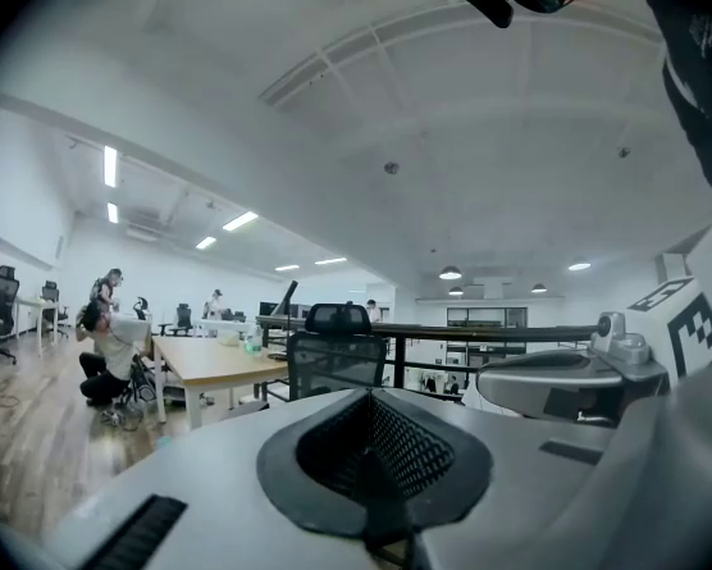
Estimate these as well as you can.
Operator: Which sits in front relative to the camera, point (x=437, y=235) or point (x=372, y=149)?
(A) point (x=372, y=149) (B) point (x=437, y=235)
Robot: (A) point (x=372, y=149)
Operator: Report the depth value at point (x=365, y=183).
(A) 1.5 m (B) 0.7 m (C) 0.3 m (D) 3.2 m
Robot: (D) 3.2 m
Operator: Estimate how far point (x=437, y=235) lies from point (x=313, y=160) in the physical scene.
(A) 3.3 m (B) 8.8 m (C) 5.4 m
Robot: (A) 3.3 m
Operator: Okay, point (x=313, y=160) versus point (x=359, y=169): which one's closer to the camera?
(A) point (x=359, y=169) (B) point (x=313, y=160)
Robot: (B) point (x=313, y=160)
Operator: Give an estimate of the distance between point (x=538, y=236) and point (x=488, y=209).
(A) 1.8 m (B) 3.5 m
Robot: (A) 1.8 m
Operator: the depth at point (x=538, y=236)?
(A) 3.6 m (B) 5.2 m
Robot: (A) 3.6 m
